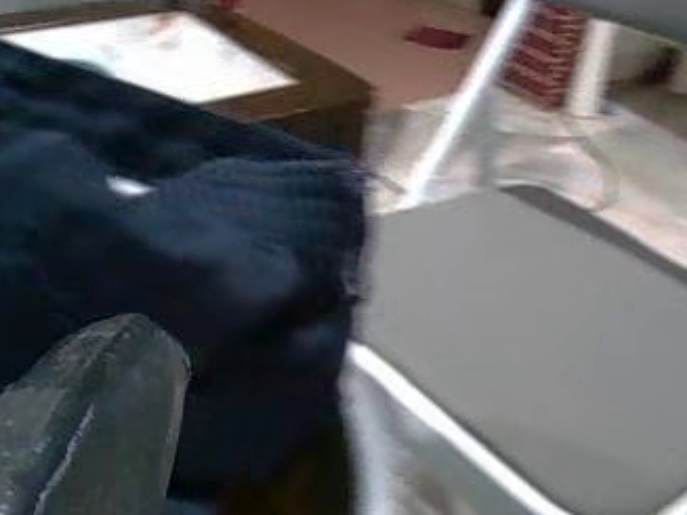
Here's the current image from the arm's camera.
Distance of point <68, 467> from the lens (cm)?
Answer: 6.9
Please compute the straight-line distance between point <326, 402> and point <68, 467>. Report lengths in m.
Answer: 0.220
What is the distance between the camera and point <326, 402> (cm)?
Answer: 28.6
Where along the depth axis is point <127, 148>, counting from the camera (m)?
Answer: 0.336
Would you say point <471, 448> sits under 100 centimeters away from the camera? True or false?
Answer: True.
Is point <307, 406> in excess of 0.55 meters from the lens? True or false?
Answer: False.
